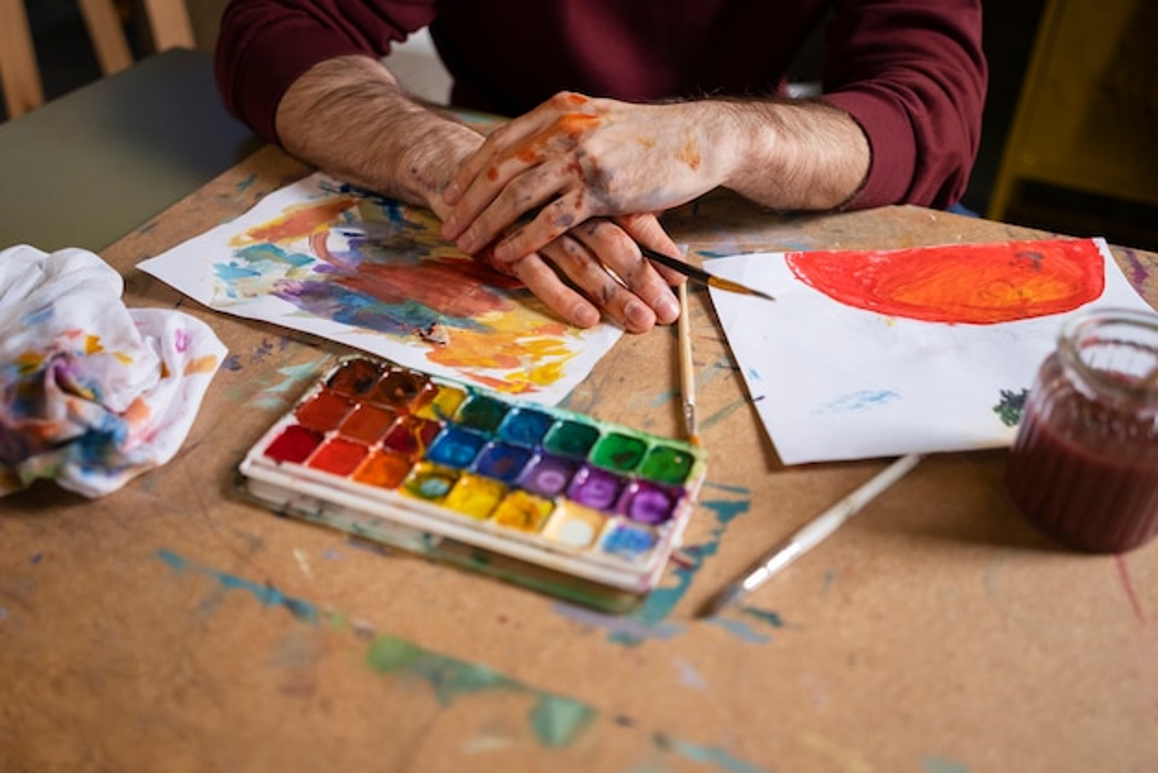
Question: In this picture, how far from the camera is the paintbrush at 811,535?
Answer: Approximately 72.5 cm

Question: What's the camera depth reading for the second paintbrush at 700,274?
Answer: Approximately 87.6 cm

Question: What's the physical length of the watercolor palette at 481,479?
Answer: Approximately 20.5 cm

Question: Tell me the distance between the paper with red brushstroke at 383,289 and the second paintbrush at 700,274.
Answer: Approximately 18.3 cm

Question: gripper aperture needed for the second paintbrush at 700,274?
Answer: Approximately 0.8 cm

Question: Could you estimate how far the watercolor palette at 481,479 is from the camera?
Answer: Approximately 73.7 cm

